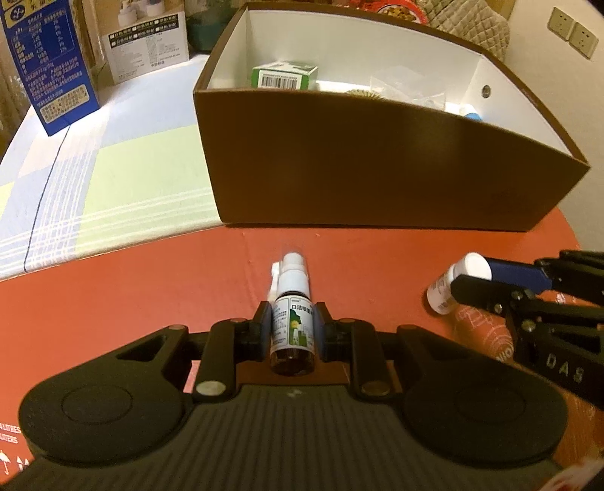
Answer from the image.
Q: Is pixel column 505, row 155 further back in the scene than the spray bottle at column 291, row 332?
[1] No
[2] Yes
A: 2
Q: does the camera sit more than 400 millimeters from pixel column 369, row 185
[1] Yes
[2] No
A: 2
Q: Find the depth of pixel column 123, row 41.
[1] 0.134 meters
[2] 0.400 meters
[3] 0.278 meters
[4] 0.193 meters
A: 3
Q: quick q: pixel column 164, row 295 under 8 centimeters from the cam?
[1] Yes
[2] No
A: 2
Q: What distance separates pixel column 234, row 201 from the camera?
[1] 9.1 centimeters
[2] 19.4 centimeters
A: 2
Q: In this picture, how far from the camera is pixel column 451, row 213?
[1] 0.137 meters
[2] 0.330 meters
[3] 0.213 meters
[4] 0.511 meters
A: 3
